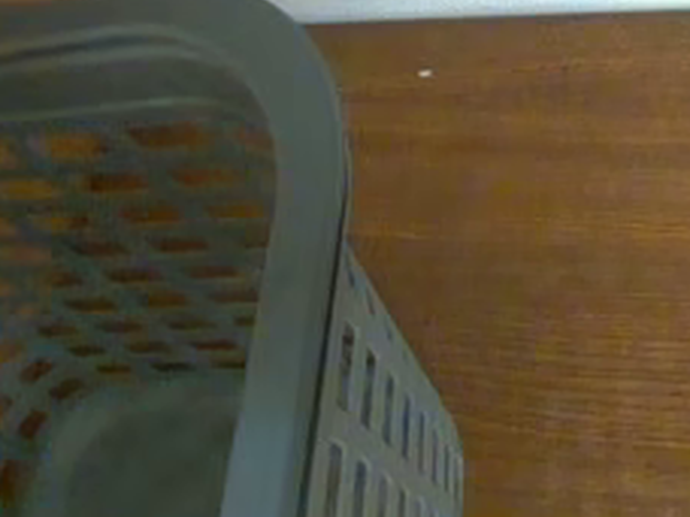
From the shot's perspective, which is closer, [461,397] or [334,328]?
[334,328]

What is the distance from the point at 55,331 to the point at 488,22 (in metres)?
0.30

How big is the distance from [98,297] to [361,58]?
253 millimetres

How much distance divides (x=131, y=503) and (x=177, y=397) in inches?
2.24

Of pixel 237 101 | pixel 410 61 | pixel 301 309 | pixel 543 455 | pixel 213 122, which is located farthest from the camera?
pixel 410 61

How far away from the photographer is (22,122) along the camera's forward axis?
32.3 cm

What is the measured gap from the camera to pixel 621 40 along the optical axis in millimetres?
557

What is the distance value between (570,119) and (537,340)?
0.438 feet

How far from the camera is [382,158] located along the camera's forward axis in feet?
1.93

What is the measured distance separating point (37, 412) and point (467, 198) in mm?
250

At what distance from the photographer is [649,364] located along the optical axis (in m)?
0.47

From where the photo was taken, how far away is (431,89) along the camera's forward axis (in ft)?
1.96

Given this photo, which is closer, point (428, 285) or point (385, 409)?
point (385, 409)

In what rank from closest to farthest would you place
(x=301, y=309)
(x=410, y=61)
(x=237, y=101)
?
(x=301, y=309) → (x=237, y=101) → (x=410, y=61)

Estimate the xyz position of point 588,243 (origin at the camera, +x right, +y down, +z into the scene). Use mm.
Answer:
(131, -8, 513)

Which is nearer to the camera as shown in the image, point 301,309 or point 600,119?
point 301,309

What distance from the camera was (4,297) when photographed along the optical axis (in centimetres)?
46.8

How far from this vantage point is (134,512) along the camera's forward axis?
52.2 cm

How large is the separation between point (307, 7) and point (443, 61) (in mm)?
101

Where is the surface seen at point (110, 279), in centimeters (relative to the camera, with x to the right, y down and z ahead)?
(-9.4, 0.9, 43.5)

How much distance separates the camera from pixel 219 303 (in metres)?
0.44

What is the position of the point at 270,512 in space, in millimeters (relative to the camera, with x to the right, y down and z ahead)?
(-14, 52, 207)

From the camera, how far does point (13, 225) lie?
40.3 cm
